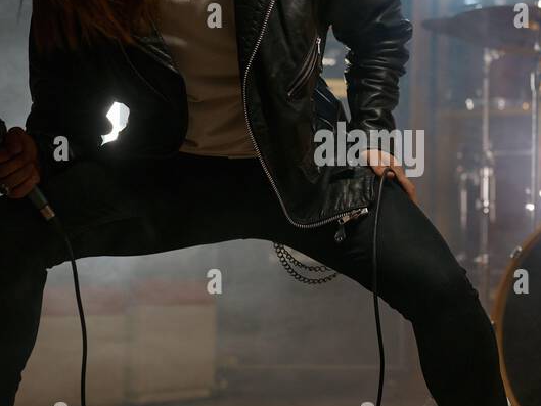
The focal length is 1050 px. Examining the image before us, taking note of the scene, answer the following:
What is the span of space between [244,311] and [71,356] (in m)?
1.49

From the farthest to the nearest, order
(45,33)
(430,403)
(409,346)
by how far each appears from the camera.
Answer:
(409,346) > (430,403) > (45,33)

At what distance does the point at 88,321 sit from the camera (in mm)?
3621

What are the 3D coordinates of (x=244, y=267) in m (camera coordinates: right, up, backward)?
(-0.11, -0.30, -4.90)

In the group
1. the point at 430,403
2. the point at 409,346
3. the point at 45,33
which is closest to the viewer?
the point at 45,33

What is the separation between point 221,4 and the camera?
1709mm

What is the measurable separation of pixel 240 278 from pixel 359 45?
3185 mm

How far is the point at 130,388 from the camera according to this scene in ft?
12.5

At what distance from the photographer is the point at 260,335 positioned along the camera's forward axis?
496cm

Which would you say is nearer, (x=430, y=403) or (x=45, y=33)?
(x=45, y=33)

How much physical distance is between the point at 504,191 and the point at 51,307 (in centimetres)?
241

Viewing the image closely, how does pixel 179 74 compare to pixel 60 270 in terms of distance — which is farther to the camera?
pixel 60 270

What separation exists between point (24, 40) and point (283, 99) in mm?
2553

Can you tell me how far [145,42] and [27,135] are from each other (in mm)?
229

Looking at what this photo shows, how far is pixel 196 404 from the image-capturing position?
157 inches

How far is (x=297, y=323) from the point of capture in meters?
4.97

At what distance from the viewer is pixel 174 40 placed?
5.58 ft

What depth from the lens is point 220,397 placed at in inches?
166

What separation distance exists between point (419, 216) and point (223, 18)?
0.45 m

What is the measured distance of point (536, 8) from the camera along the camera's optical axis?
123 inches

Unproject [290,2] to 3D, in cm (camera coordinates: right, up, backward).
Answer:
(3, 32, -168)

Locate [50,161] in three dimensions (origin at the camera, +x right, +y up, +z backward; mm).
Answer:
(-340, 65, -1675)
